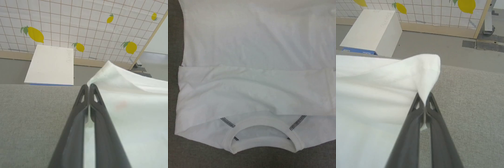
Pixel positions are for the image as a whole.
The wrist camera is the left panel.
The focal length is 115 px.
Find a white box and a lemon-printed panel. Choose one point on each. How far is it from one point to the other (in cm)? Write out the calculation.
White box: pixel (50, 65), depth: about 61.9 cm
Lemon-printed panel: pixel (76, 23), depth: about 62.1 cm
Difference in the image plane: about 26.6 cm
Depth difference = 62.1 - 61.9 = 0.2 cm
Straight-line distance = sqrt(difference in the image plane^2 + depth difference^2) = sqrt(26.6^2 + 0.2^2) = 26.6 cm
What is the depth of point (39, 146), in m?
0.18
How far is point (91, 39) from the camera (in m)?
0.70
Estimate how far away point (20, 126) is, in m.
0.20
